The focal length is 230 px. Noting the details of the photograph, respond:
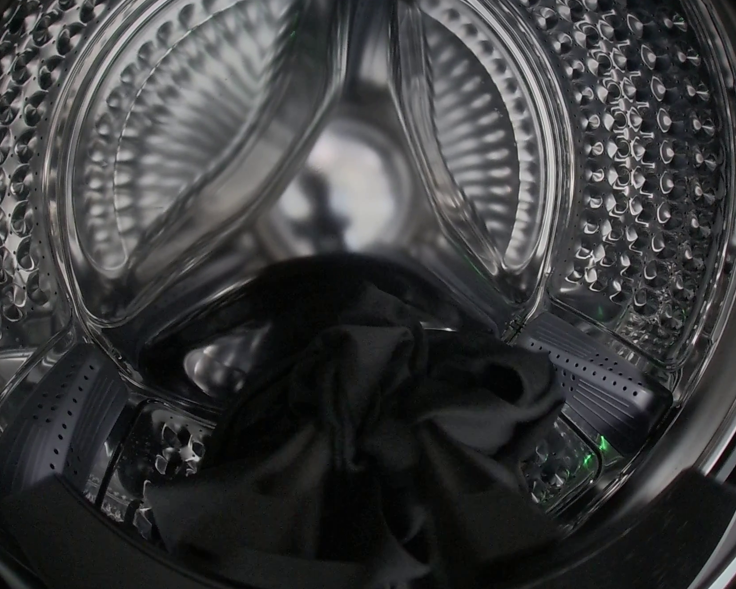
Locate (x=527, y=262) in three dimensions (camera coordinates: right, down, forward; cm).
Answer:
(18.8, -3.7, 23.9)

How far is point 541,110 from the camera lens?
17.5 centimetres

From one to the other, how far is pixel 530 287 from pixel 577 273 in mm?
58

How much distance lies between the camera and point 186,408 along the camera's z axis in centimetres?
18.1

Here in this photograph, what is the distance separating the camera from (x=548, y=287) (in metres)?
0.240

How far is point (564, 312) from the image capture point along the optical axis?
21.8cm

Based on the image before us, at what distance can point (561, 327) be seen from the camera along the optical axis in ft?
0.669

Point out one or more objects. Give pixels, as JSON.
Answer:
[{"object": "drum", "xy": [653, 128]}]

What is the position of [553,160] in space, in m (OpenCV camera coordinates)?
(0.213, -0.153, 0.197)

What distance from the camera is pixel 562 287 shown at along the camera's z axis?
0.225m

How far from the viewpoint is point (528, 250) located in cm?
23.7

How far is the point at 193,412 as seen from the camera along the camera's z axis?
0.184 metres

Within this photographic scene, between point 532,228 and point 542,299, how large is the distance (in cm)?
8.8
